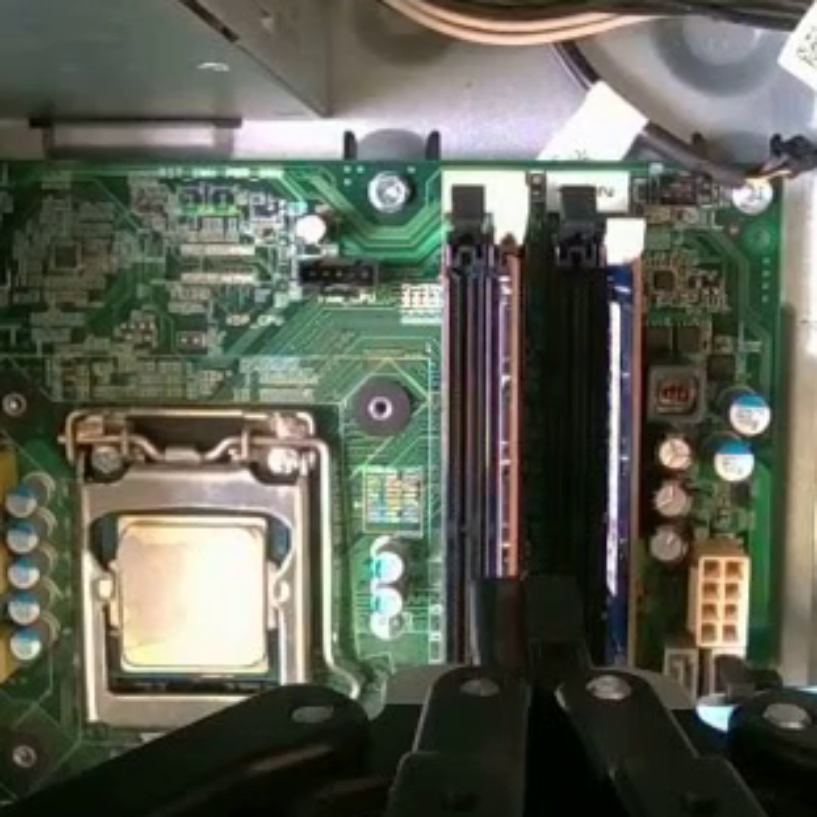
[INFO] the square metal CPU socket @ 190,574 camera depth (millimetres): 209
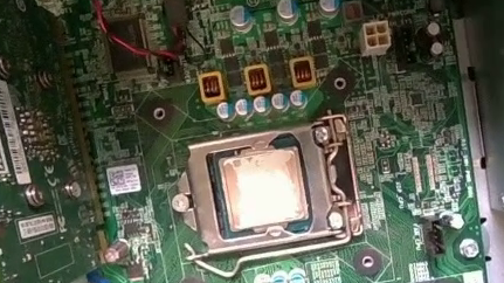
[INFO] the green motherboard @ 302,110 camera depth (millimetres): 189
